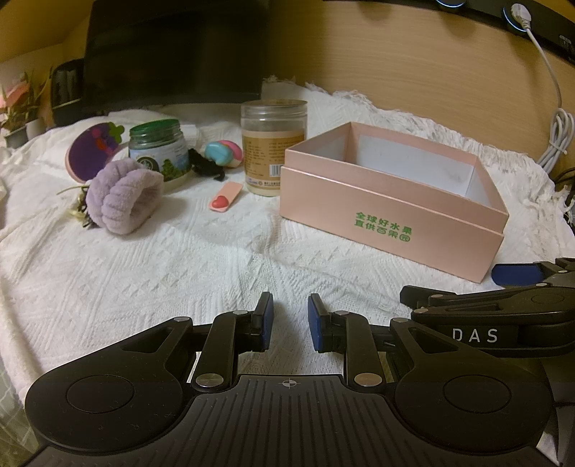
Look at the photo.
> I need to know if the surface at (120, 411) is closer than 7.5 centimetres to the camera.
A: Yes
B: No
A: Yes
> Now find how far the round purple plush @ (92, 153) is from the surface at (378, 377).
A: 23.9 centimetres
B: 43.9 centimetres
B: 43.9 centimetres
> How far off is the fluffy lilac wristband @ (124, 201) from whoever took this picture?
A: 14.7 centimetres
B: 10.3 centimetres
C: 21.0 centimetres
C: 21.0 centimetres
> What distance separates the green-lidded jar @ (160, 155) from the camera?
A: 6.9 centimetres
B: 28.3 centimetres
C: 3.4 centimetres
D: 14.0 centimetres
B: 28.3 centimetres
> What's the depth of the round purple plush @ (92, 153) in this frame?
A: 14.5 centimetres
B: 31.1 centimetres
B: 31.1 centimetres
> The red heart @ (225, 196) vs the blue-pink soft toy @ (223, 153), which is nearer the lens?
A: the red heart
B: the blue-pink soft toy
A: the red heart
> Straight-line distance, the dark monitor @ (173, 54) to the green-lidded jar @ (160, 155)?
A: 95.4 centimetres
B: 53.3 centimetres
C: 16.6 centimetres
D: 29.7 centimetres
D: 29.7 centimetres
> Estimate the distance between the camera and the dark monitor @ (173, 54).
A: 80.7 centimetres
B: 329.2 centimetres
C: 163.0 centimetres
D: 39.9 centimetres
D: 39.9 centimetres
